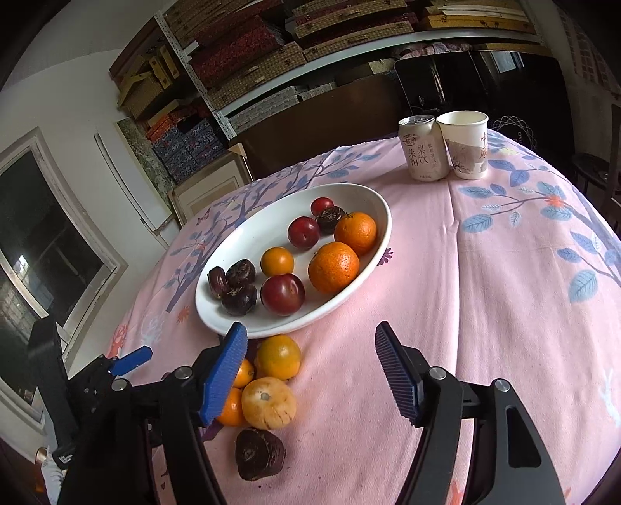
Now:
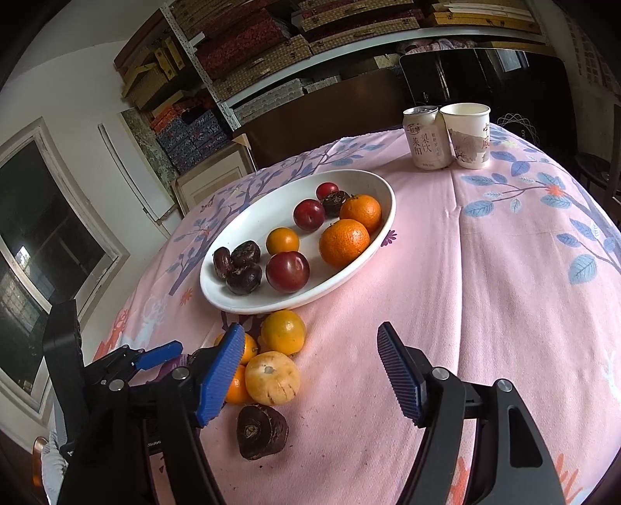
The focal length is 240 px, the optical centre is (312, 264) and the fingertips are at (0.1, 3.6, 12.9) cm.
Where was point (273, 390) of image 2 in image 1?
[269, 416]
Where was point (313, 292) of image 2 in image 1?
[308, 318]
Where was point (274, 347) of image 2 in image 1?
[270, 372]
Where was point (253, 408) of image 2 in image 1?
[250, 432]
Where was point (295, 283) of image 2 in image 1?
[289, 307]
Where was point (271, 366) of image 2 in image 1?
[267, 392]
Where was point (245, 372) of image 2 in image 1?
[242, 397]
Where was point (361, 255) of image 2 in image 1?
[356, 277]
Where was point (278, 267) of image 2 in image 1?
[272, 291]
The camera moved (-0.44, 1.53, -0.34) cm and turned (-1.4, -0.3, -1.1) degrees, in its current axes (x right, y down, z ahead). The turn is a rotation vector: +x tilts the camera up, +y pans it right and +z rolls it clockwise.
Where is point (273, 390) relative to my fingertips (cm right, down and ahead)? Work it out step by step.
In image 1: (269, 416)
Lens distortion: too large to triangulate
Estimated depth ≈ 14.5 cm
Right of the camera ≈ -2.7 cm
Down from the camera ≈ 8.5 cm
Offset = (right, down, depth) - fingertips = (-2.7, 8.5, 14.5) - (0.1, 3.6, 12.9) = (-2.8, 4.9, 1.6) cm
Would closing now pinch that exact spot? no
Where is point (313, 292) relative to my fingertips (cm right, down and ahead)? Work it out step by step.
In image 1: (308, 318)
Lens distortion: small
Without the rotation = (308, 318) rotated by (1.4, 0.3, 1.1) degrees = (308, 312)
Shift in y = 312 - 292 = 20 px
Pixels from centre = 312 - 264 = 48 px
Depth = (focal length · move down - pixels from centre · move ahead) / shift = (240 · 1.53 - 48 · (-0.34)) / 20 = (367.2 - (-16.32)) / 20 = 383.52 / 20 = 19.2 cm
Right of the camera = (x - centre x) · depth / focal length = (313 - 312) · 19.2 / 240 = 0.1 cm
Down from the camera = (y - centre y) · depth / focal length = (292 - 264) · 19.2 / 240 = 2.2 cm
Offset = (right, down, depth) - fingertips = (0.1, 2.2, 19.2) - (0.1, 3.6, 12.9) = (0.0, -1.4, 6.3) cm
Would closing now pinch that exact spot? no
